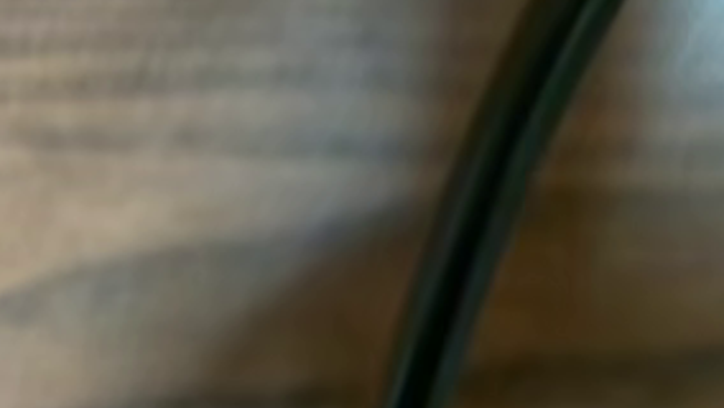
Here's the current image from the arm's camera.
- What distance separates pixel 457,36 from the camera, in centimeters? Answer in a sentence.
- From the lens, pixel 457,36 is about 8.4 cm away.
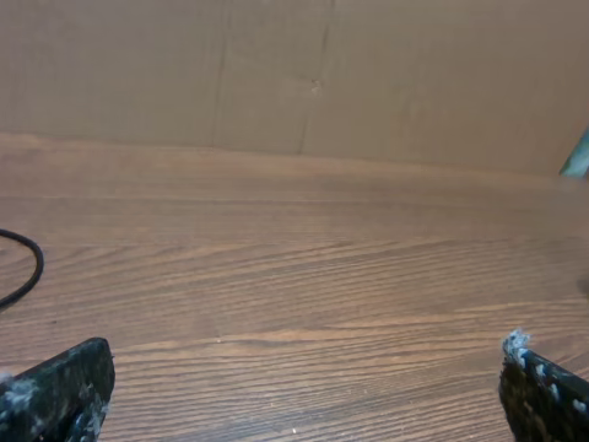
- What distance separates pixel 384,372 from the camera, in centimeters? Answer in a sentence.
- From the lens, pixel 384,372 is about 31.1 cm away.
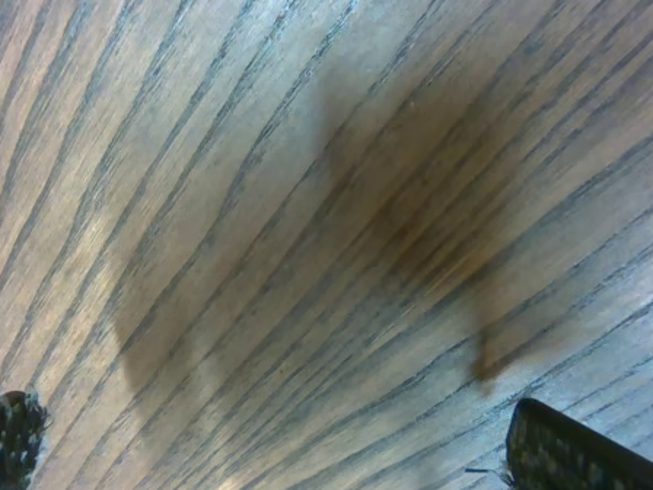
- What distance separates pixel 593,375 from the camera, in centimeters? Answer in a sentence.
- From the lens, pixel 593,375 is about 10.7 cm away.
